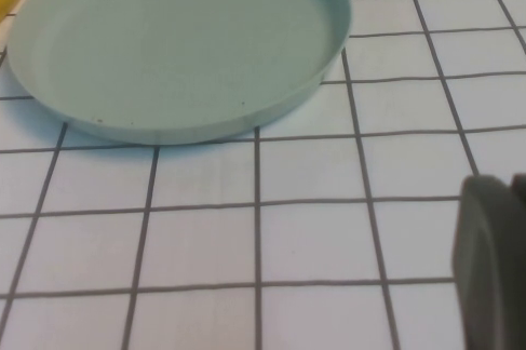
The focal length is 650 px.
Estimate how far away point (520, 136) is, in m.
0.325
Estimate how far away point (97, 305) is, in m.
0.262
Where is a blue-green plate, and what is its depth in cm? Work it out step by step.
Location: (177, 30)
Endpoints: (8, 59), (351, 18)
Size in pixels = √((351 − 8)² + (59 − 18)²) = 345 px
Physical size ≈ 19.5 cm
Depth = focal length × physical size / size in pixels = 650 × 19.5 / 345 = 36.7 cm
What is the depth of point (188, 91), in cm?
36.0
